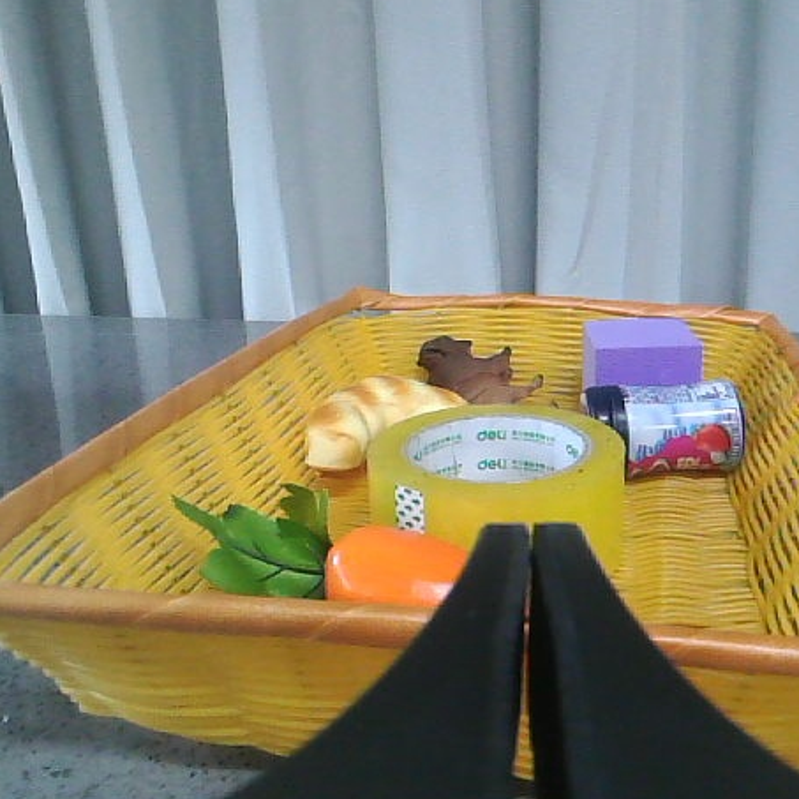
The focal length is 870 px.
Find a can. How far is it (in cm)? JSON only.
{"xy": [688, 425], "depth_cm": 42.8}
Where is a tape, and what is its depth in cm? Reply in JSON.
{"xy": [512, 455], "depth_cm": 40.6}
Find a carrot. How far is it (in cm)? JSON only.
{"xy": [380, 563], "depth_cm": 29.5}
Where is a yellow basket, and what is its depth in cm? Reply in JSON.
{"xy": [794, 581], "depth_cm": 31.4}
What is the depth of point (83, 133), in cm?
75.4
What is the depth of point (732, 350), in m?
0.541
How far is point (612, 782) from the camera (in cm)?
6.0
